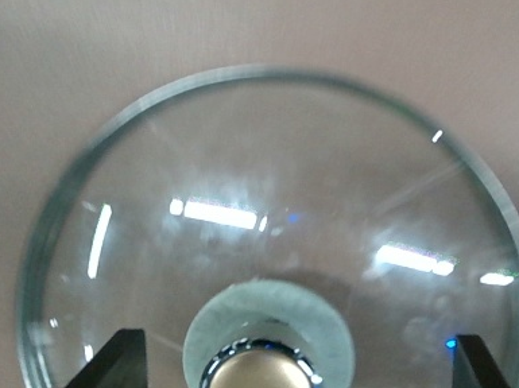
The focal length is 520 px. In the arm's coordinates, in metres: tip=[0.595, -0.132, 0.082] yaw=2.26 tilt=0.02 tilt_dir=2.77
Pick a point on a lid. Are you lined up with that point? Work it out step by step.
Lid: pixel (299, 239)
Going straight down, the gripper lands at: (303, 325)
Error right in the image ~ -0.003 m
Error up in the image ~ 0.022 m
Image right, in the arm's axes = (cos(yaw), sin(yaw)) = (cos(2.26), sin(2.26)) = (-0.636, 0.772)
Image up, in the arm's axes = (-sin(yaw), cos(yaw)) = (-0.772, -0.636)
Move = error right * image right + error up * image up = -0.003 * (-0.636, 0.772) + 0.022 * (-0.772, -0.636) = (-0.015, -0.016) m
Target = tip + move = (0.595, -0.132) + (-0.015, -0.016) = (0.580, -0.148) m
Distance to move = sqrt((-0.015)**2 + (-0.016)**2) = 0.022 m
Lined up (within 0.02 m)? 0.022 >= 0.02, so no
